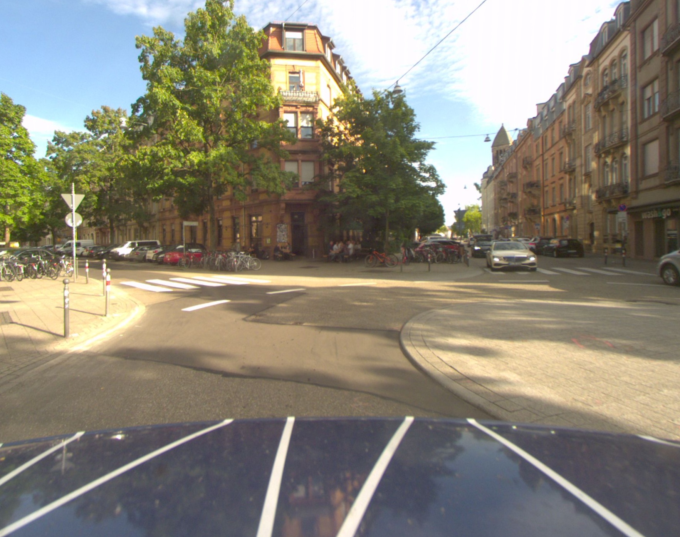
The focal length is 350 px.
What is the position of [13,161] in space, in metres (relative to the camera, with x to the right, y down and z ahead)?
(-24.28, -7.89, 22.25)

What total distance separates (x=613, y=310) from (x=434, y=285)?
527 cm

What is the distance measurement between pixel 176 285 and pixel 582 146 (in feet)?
119

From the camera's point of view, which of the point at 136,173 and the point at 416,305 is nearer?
the point at 416,305

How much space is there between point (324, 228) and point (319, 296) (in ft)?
58.1

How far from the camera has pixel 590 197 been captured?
33.3m

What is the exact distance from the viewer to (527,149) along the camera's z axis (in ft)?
182

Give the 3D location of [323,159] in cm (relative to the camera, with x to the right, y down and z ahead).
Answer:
(-132, -711, 2253)

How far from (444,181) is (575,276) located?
7.52 m

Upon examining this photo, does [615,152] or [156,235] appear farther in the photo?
[156,235]

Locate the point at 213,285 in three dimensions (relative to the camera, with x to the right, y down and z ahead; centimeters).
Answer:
(-500, 66, 1308)

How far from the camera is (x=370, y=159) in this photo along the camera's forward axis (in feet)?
66.1

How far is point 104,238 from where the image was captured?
5703cm

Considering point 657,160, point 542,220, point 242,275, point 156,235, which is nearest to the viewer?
point 242,275

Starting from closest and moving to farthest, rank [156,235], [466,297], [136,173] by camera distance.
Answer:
1. [466,297]
2. [136,173]
3. [156,235]

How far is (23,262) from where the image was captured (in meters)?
13.4

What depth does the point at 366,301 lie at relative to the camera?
9390 mm

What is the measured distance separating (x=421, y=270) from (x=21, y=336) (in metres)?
15.7

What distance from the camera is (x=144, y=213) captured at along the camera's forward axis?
37046mm

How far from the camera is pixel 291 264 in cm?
2191

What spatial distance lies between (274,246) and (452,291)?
17.3 meters

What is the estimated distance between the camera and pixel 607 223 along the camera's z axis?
99.1ft

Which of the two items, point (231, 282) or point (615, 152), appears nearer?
point (231, 282)
